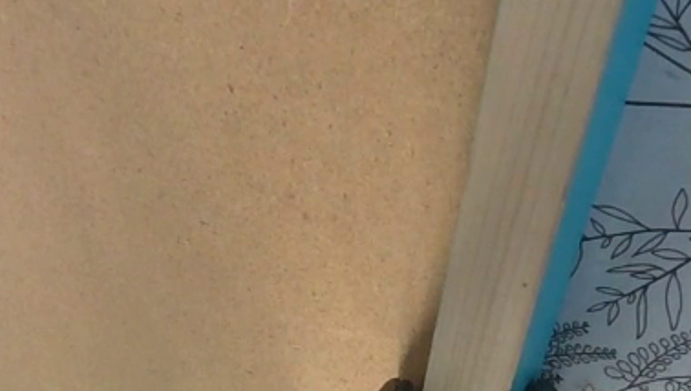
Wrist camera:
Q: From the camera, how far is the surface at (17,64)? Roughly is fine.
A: About 17 centimetres.
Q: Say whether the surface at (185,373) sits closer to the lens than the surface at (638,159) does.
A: No.
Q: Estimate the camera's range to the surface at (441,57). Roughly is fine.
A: About 12 centimetres.
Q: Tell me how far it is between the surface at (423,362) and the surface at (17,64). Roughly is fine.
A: About 10 centimetres.
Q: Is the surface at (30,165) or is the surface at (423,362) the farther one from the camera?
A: The surface at (30,165).
